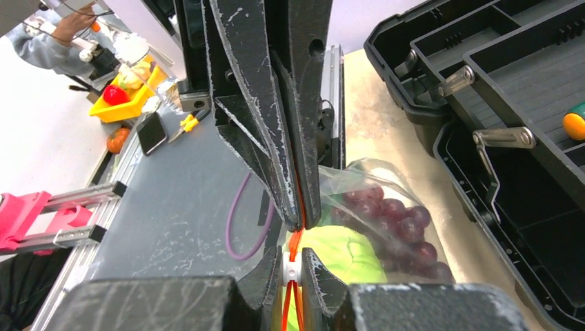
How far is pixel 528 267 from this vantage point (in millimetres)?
213

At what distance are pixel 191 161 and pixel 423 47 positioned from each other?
1.617 feet

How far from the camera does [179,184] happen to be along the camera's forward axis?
61.0cm

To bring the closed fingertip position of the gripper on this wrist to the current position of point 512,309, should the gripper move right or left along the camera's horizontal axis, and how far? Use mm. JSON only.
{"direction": "right", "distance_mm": 25}

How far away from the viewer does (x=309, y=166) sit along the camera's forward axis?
5.32 inches

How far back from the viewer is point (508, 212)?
0.952 feet

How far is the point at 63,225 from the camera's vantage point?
2.253 ft

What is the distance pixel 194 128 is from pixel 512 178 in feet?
2.043

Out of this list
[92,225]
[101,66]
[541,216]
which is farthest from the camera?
[101,66]

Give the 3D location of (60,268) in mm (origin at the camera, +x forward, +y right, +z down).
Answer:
(685, -550, 229)

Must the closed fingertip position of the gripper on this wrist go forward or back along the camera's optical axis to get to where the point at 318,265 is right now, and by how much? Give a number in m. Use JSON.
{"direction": "back", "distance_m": 0.037}

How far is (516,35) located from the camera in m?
0.207

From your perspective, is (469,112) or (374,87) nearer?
(469,112)

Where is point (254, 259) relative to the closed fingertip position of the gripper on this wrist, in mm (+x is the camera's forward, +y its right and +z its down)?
(284, -59, 93)

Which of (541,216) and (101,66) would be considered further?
(101,66)

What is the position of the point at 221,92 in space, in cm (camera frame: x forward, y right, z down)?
(15.5, -3.9, -4.0)

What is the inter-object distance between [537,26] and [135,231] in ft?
2.142

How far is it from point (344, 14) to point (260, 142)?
0.556m

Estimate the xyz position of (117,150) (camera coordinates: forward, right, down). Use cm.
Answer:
(255.0, -154.6, -16.2)

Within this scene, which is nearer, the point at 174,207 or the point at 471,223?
the point at 471,223

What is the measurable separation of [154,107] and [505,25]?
0.827 meters

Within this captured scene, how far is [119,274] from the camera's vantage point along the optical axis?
0.533 metres

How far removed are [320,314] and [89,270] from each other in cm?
68.1

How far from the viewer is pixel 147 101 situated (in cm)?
88.9

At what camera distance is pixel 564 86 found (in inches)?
7.83

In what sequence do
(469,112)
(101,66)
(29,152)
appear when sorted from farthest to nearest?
1. (29,152)
2. (101,66)
3. (469,112)

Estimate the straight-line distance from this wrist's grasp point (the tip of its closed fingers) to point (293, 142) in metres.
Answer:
0.050
